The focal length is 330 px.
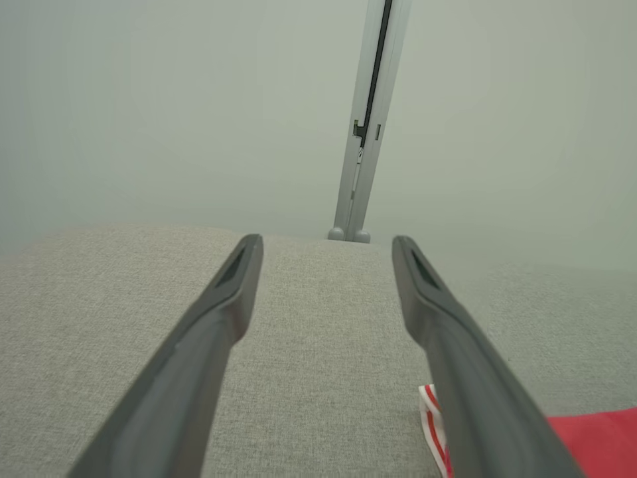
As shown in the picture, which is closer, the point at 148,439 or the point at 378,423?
the point at 148,439

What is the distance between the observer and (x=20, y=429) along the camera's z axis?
0.645 ft

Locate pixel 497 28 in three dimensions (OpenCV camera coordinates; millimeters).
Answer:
(366, -430, 634)

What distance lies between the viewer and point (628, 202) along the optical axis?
0.840 meters

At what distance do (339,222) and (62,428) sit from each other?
0.679 metres

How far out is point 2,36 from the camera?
23.12 inches

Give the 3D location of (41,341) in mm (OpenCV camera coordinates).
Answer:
(-224, 83, 255)

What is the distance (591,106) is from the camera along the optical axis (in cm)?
71.5

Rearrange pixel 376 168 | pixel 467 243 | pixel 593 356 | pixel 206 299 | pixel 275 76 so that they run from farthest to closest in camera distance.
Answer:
pixel 467 243 > pixel 376 168 > pixel 275 76 > pixel 593 356 > pixel 206 299

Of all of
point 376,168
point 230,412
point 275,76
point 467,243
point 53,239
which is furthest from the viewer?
point 467,243

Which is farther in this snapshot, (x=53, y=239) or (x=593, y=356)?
(x=53, y=239)

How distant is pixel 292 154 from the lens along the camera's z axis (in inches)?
28.92

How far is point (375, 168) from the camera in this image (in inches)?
29.94

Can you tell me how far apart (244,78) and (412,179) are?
1.444 feet

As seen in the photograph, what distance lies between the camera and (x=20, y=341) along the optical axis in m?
0.253

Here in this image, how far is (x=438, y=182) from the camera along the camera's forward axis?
0.780 metres

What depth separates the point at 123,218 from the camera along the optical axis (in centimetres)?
77.4

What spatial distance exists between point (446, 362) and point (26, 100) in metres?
0.917

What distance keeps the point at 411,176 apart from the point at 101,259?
64.5 centimetres

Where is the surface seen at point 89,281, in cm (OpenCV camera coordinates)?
(-23.4, 4.3, 32.7)

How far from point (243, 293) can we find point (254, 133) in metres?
0.683

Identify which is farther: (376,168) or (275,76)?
(376,168)

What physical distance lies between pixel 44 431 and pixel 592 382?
0.425 metres
